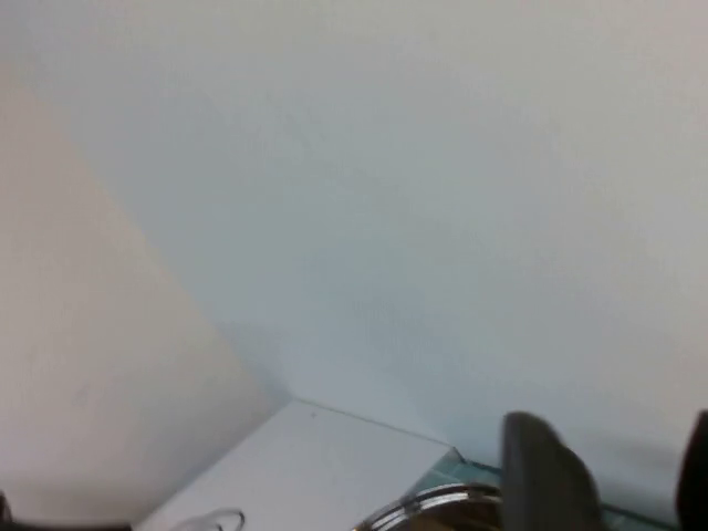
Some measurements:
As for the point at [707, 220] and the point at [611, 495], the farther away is the point at [611, 495].
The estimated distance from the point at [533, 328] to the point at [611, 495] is 19.1 cm.
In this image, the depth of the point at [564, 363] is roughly 55.6 cm.
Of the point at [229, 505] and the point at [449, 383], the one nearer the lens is the point at [449, 383].
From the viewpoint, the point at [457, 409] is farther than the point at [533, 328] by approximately 17.6 cm.
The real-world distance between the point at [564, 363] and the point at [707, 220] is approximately 20.5 cm.
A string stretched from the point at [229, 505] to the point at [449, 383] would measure 45.9 cm.
